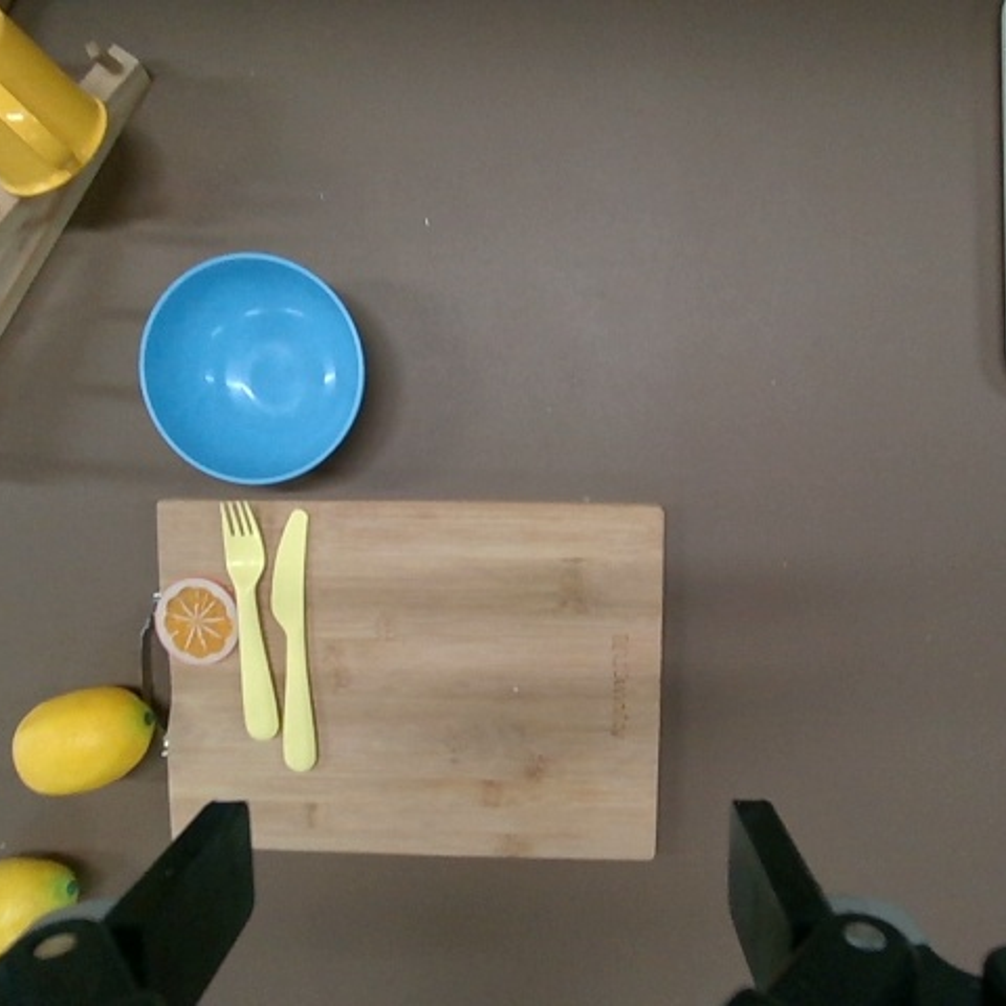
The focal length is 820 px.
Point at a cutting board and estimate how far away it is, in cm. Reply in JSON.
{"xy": [487, 633], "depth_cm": 52.9}
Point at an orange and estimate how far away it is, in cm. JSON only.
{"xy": [193, 613], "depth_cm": 53.0}
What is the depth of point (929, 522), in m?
0.526
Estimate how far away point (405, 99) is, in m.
0.511
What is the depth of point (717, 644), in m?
0.538
